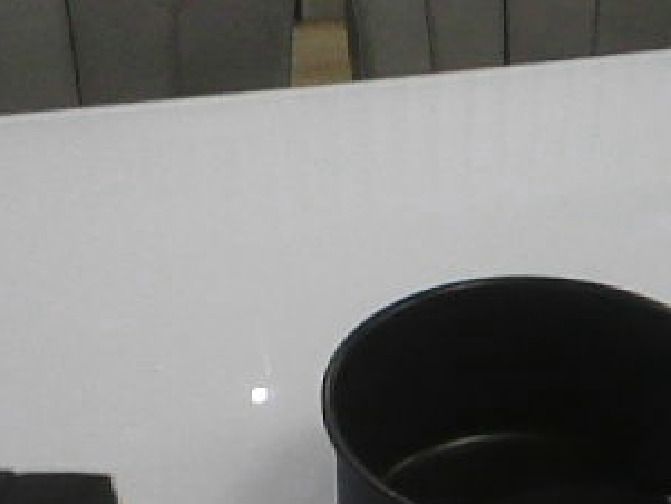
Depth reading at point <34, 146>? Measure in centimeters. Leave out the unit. 83.3
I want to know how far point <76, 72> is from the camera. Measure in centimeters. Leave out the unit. 132.5
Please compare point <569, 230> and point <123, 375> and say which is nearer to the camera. point <123, 375>
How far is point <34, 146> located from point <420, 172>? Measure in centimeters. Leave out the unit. 28.2
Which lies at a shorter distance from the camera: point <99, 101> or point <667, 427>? point <667, 427>
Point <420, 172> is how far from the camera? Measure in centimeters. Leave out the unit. 78.4
